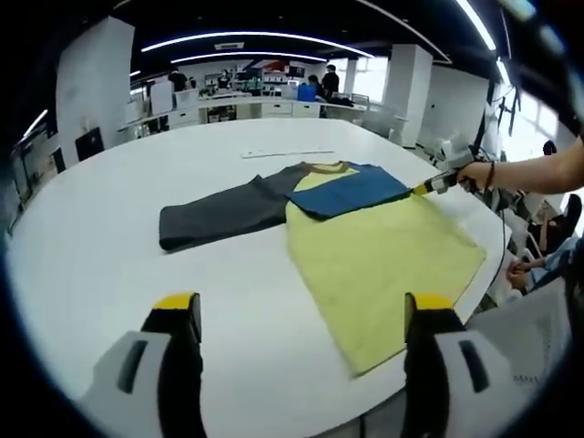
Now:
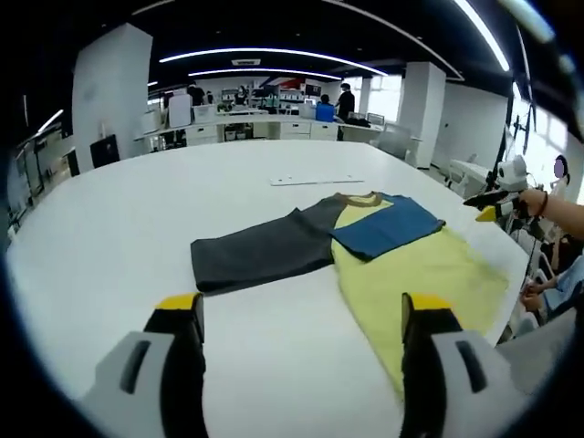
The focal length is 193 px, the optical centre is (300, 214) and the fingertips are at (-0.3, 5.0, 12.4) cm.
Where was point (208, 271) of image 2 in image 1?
[170, 231]
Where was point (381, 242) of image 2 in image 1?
[339, 204]
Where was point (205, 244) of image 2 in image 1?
[172, 209]
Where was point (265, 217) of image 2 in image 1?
[229, 185]
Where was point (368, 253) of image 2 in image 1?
[322, 213]
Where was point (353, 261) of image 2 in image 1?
[306, 220]
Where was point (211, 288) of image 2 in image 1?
[173, 246]
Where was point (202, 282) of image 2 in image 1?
[163, 239]
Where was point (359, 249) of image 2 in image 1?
[313, 209]
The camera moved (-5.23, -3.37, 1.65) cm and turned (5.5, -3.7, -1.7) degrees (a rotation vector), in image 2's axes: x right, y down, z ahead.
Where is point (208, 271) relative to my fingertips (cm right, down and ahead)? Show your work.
In image 1: (170, 231)
Lens distortion: too large to triangulate
Depth by eye ≈ 23.6 cm
Right of the camera ≈ -12.8 cm
Down from the camera ≈ 7.9 cm
Offset = (right, down, depth) − fingertips = (-12.8, 7.9, 23.6) − (-0.3, 5.0, 12.4) = (-12.5, 2.9, 11.2) cm
If I closed now, would that point be between the fingertips? no
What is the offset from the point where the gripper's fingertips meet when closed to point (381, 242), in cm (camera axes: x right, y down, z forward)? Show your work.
In image 1: (339, 204)
Lens distortion: too large to triangulate
Depth by eye ≈ 32.1 cm
Right of the camera ≈ 14.5 cm
Down from the camera ≈ 4.9 cm
Offset = (right, down, depth) − fingertips = (14.5, 4.9, 32.1) − (-0.3, 5.0, 12.4) = (14.8, -0.1, 19.7) cm
If I closed now, would that point be between the fingertips? no
